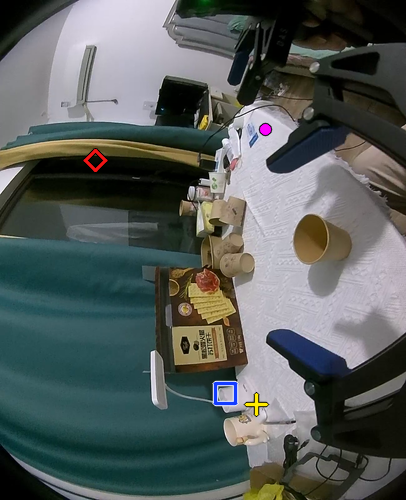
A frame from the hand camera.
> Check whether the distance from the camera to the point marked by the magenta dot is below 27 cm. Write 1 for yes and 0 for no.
0
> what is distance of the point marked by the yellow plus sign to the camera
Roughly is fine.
40 cm
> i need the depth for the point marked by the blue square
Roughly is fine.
46 cm
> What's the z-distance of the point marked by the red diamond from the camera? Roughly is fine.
106 cm
